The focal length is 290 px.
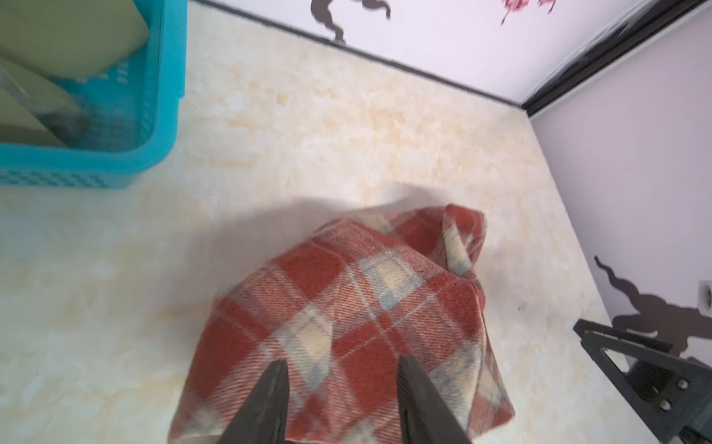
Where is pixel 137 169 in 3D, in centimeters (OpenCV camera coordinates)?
(-13.5, -3.0, 16.8)

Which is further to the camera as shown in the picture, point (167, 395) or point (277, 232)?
point (277, 232)

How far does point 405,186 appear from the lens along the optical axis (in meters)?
0.432

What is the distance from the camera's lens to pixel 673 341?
1.890ft

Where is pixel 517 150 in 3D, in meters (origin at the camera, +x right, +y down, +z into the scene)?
(0.349, -0.147, 0.639)

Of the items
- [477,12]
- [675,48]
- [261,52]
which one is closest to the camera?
[261,52]

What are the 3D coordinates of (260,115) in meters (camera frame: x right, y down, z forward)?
(-0.120, -0.125, 0.347)

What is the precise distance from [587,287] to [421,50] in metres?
0.545

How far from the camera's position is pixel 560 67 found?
0.702 m

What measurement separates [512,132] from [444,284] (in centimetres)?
54.0

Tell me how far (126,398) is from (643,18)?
3.228 feet

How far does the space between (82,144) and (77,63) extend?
0.219 feet

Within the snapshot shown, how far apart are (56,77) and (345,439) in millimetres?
362

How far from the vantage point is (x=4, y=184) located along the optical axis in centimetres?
20.9

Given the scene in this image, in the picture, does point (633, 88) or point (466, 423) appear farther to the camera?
point (633, 88)

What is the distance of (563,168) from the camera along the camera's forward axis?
2.365 ft

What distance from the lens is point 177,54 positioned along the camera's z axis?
0.203 m

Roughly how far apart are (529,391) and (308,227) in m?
0.381

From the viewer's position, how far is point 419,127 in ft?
1.632

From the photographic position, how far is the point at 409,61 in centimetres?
57.4

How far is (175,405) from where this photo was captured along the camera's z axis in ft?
0.736

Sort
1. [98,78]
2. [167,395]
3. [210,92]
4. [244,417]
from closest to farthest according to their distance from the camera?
1. [244,417]
2. [167,395]
3. [98,78]
4. [210,92]
